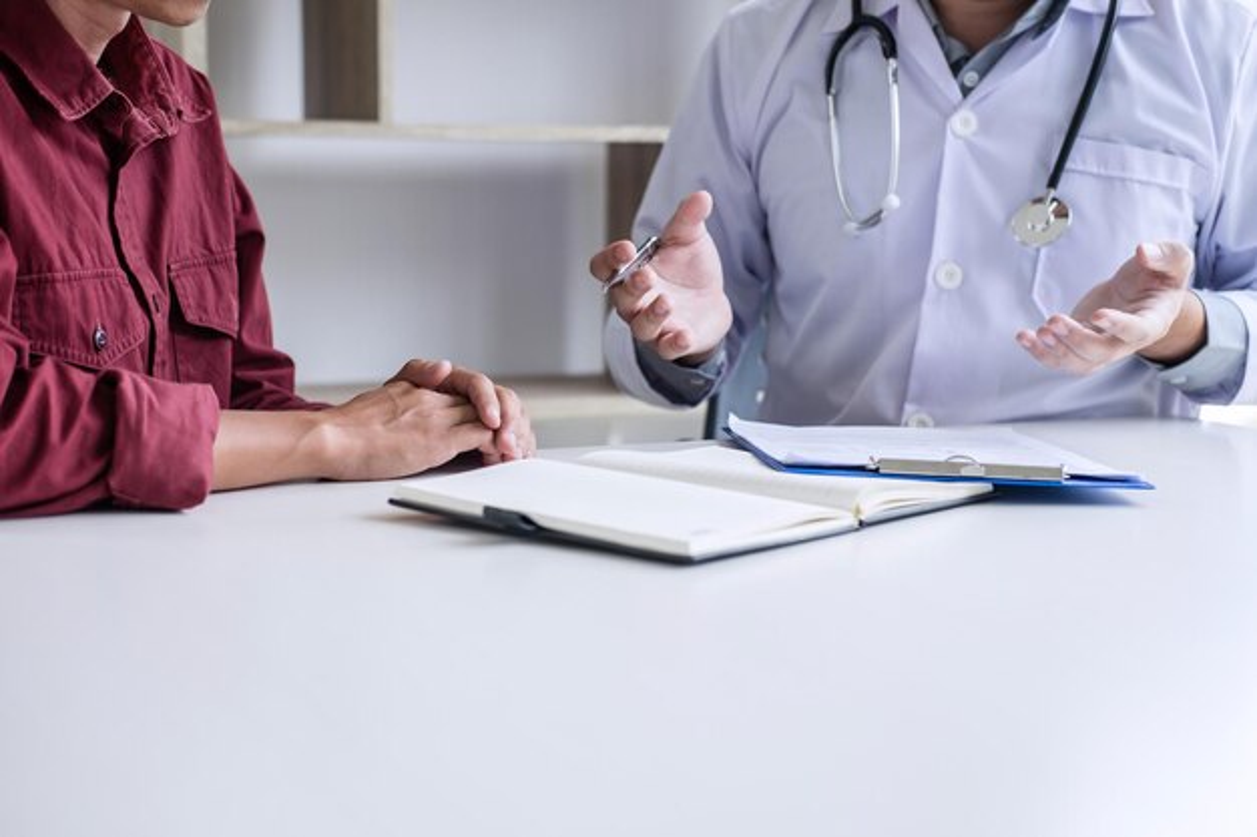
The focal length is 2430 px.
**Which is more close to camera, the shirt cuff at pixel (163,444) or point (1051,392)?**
The shirt cuff at pixel (163,444)

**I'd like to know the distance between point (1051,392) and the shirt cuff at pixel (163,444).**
79 cm

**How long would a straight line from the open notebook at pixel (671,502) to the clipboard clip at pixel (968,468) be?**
21 cm

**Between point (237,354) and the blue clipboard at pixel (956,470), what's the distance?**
56 cm

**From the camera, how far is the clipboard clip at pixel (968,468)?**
150 cm

